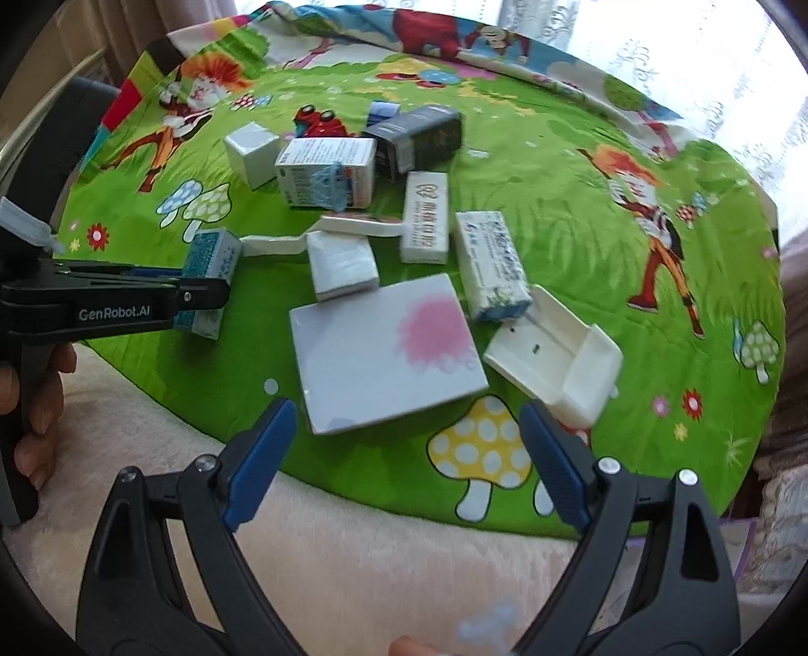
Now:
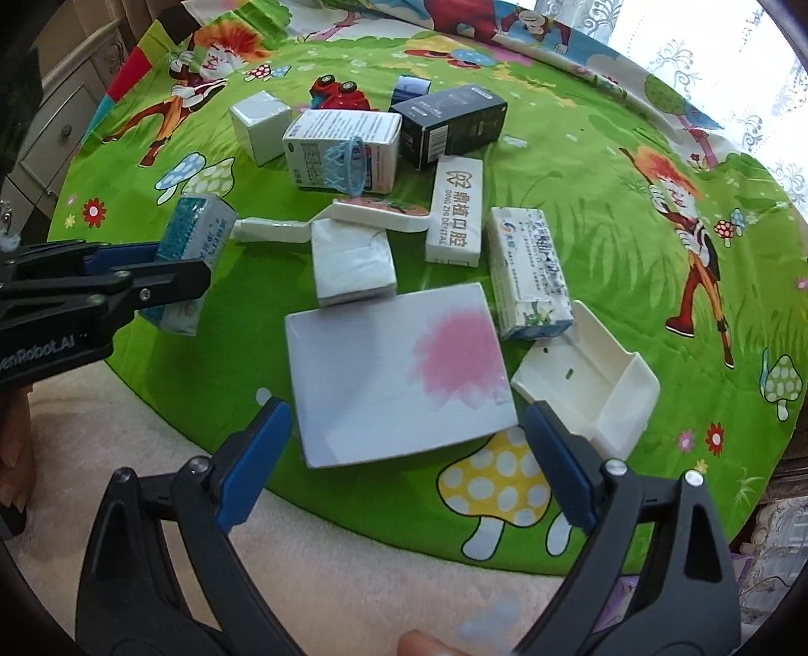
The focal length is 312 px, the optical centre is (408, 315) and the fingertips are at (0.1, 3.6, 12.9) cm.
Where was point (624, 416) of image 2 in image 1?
[589, 380]
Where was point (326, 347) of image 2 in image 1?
[324, 333]
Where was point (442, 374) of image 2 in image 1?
[420, 348]
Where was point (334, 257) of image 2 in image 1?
[327, 260]
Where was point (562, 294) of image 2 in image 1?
[520, 279]
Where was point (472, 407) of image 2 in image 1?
[448, 372]
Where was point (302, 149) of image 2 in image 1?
[292, 173]
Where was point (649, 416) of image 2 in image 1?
[614, 380]
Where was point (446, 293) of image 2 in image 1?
[420, 284]
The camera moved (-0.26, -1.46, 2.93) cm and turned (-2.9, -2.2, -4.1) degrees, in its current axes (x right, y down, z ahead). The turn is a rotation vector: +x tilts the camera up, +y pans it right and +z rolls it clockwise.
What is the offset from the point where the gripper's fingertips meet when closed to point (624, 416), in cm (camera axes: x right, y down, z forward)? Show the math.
Same point in image 1: (589, 380)
Lens distortion: too large to triangulate
Depth by eye: about 12.8 cm
Right of the camera: about 11.3 cm
Down from the camera: about 5.3 cm
From the fingertips = (right, down, depth) - fingertips = (11.3, 5.3, 12.8) - (0.1, 3.6, 12.9) = (11.2, 1.7, -0.1) cm
Between the fingers? no
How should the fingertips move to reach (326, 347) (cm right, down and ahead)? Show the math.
Same point in image 1: (324, 333)
Lens distortion: small
Without the rotation = (324, 333) rotated by (2.9, 2.2, 4.1) degrees = (336, 312)
Disparity in y = 312 - 347 = -35 px
Pixels from centre = 312 - 315 = -3 px
Depth = (focal length * move down - pixels from centre * move ahead) / disparity = (312 * (-1.46) - (-3) * 2.93) / (-35) = (-455.52 - (-8.79)) / (-35) = -446.73 / (-35) = 12.8 cm
Right of the camera = (x - centre x) * depth / focal length = (326 - 408) * 12.8 / 312 = -3.4 cm
Down from the camera = (y - centre y) * depth / focal length = (347 - 315) * 12.8 / 312 = 1.3 cm
From the fingertips = (right, down, depth) - fingertips = (-3.4, 1.3, 12.8) - (0.1, 3.6, 12.9) = (-3.5, -2.3, -0.1) cm
Between the fingers? no
